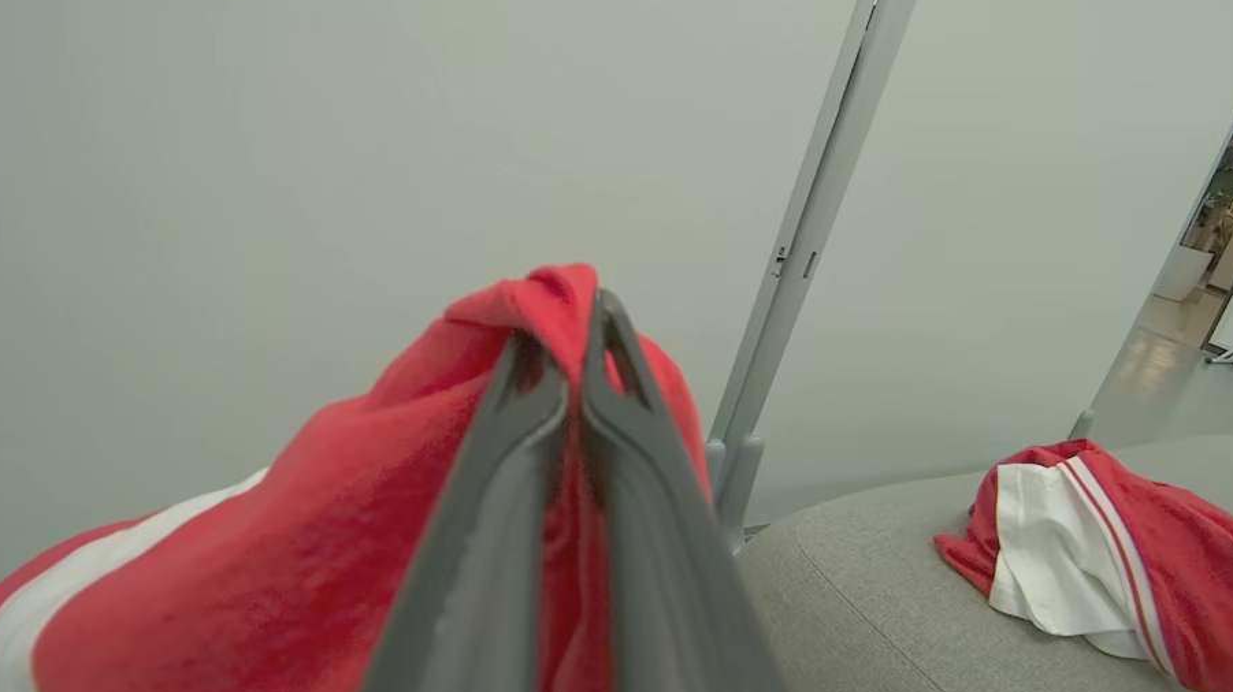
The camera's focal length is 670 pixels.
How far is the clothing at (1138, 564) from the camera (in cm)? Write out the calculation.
Physical size ≈ 12.1 cm
Endpoints: (1097, 647), (1177, 488)
Size in pixels = √((1177 - 1097)² + (647 - 488)²) = 178 px
Depth = focal length · physical size / size in pixels = 670 · 12.1 / 178 = 45.5 cm
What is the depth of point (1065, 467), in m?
0.477
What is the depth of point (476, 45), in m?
0.520
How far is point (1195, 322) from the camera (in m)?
3.795
